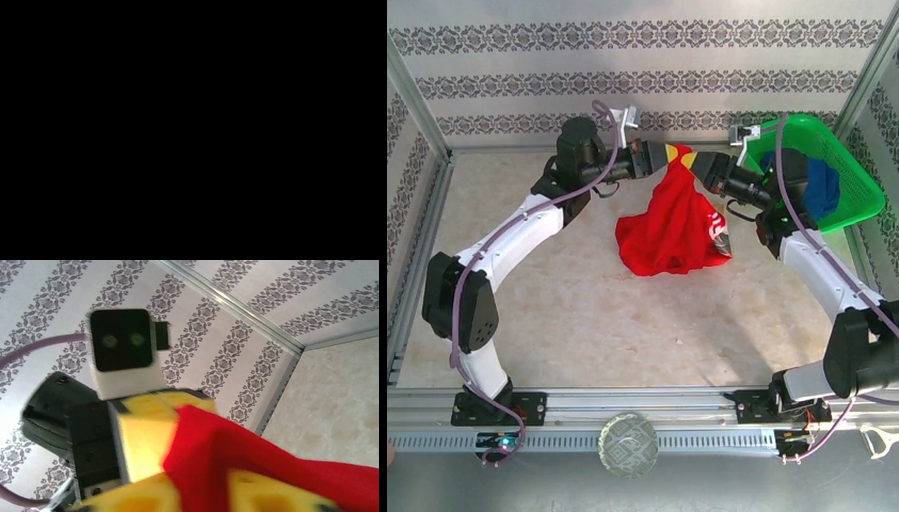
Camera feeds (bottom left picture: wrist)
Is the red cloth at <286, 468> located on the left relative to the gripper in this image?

nope

